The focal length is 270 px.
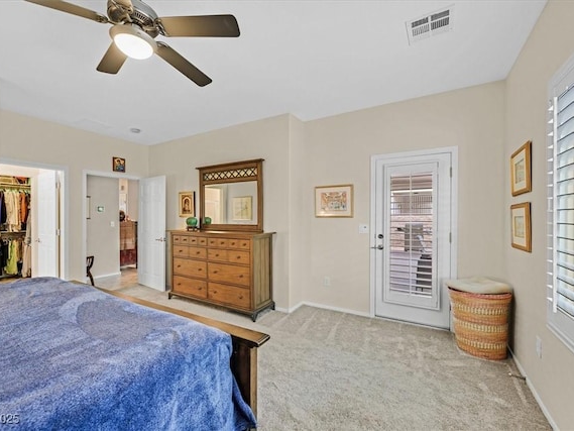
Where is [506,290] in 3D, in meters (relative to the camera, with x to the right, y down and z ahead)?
(1.97, 0.67, 2.42)

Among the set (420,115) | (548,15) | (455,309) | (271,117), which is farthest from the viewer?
(271,117)

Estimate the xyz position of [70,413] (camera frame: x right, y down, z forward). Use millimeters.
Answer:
(-634, 578, 783)

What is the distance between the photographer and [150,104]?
132 inches

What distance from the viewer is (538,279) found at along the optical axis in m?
1.89

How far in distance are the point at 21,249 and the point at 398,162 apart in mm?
7031

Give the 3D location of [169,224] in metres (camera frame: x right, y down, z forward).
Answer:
(-2.17, 0.17, 4.97)

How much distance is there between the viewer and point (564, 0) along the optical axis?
156 centimetres

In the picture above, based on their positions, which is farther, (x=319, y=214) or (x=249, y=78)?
(x=319, y=214)

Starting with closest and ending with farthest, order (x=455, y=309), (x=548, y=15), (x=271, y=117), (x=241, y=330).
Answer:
(x=241, y=330), (x=548, y=15), (x=455, y=309), (x=271, y=117)

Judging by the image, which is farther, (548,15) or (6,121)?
(6,121)

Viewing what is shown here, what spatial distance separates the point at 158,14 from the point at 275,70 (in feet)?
3.44

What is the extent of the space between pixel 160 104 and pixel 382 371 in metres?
3.76

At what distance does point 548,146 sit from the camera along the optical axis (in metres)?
1.72

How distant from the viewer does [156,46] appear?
64.3 inches

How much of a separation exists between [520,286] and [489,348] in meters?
0.64

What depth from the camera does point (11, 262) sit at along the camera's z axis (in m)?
5.15

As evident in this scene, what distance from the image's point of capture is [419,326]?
314 centimetres

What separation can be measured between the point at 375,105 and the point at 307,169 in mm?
1219

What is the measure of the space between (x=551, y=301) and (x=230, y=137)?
12.9 ft

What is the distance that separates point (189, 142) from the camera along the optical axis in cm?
467

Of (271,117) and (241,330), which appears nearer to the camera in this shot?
(241,330)

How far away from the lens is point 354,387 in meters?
2.06
